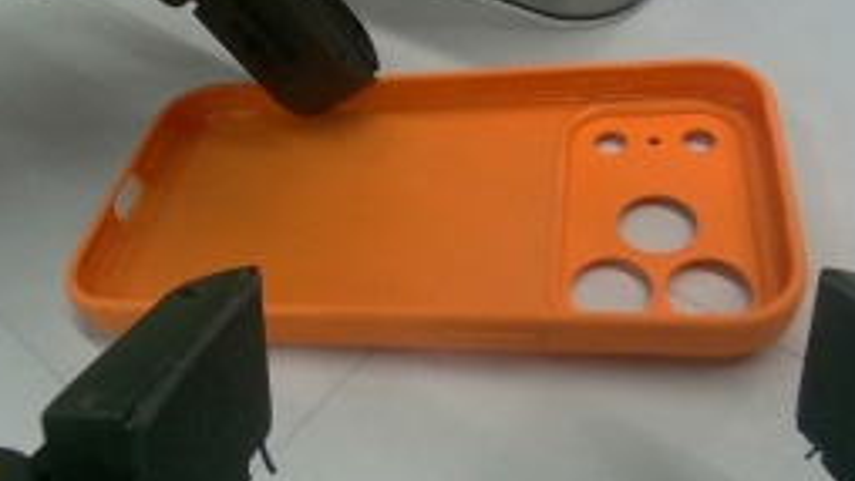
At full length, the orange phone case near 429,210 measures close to 0.155 metres.
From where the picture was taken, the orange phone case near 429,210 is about 0.168 metres away.
